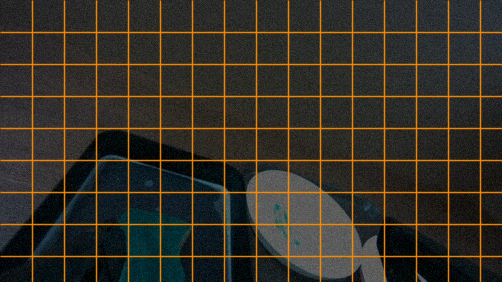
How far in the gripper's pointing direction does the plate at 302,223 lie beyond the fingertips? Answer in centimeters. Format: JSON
{"answer_cm": 21.5}
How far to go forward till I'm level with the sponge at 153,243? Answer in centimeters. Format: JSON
{"answer_cm": 9.1}
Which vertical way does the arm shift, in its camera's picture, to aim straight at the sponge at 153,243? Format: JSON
{"answer": "down"}
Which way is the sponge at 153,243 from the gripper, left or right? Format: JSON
{"answer": "left"}
